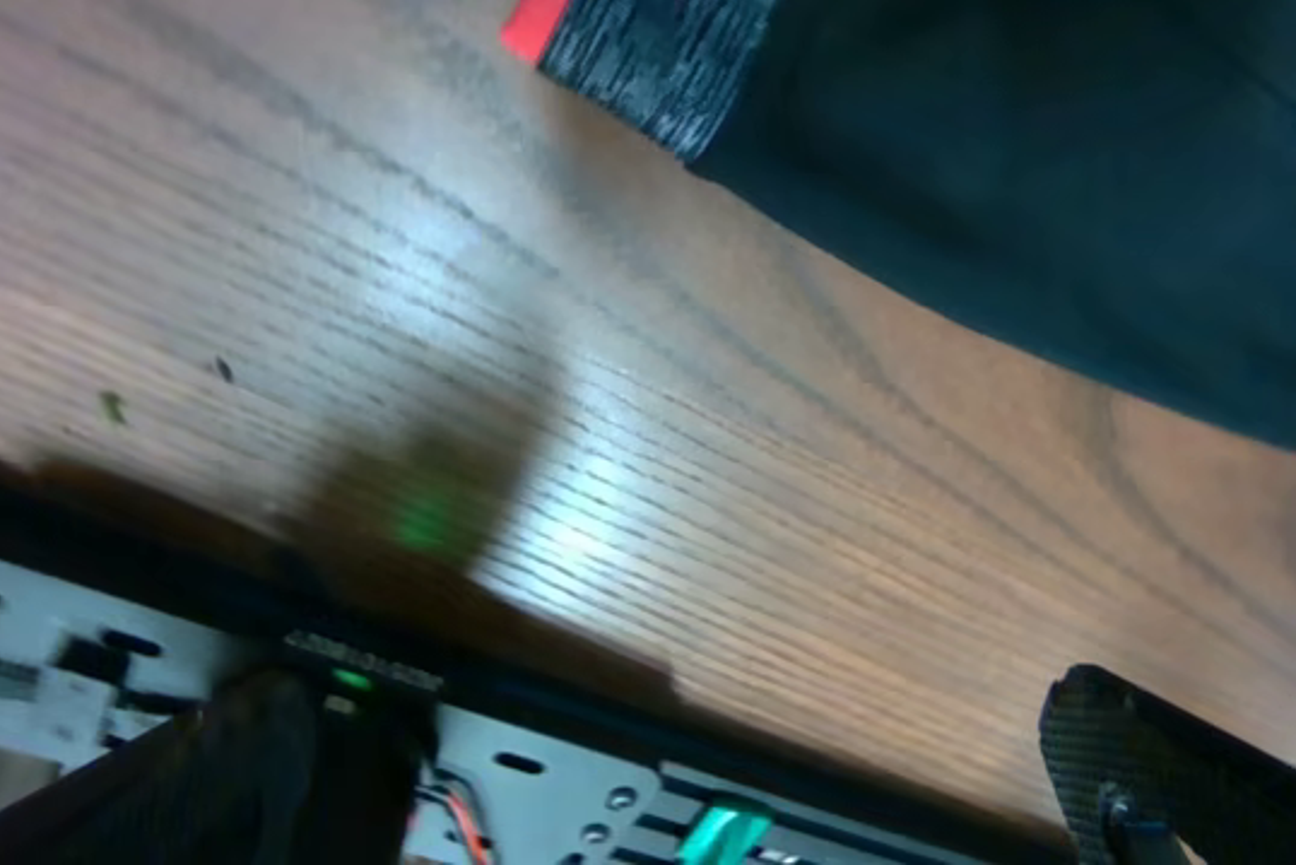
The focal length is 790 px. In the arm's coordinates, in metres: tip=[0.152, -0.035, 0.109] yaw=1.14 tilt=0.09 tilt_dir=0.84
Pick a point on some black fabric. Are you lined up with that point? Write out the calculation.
Black fabric: at (1133, 174)
Spot straight below the gripper: (638, 346)
Offset right in the picture ≈ 0.120 m
Offset up in the picture ≈ 0.043 m
Picture right, in the arm's axes = (cos(yaw), sin(yaw)) = (cos(1.14), sin(1.14)) = (0.418, 0.909)
Picture up, in the arm's axes = (-sin(yaw), cos(yaw)) = (-0.909, 0.418)
Move = offset right * picture right + offset up * picture up = 0.120 * (0.418, 0.909) + 0.043 * (-0.909, 0.418) = (0.011, 0.127) m
Goal = tip + move = (0.152, -0.035) + (0.011, 0.127) = (0.163, 0.092) m
Distance to move = sqrt(0.011^2 + 0.127^2) = 0.127 m
Lined up (within 0.02 m)? 0.127 >= 0.02, so no
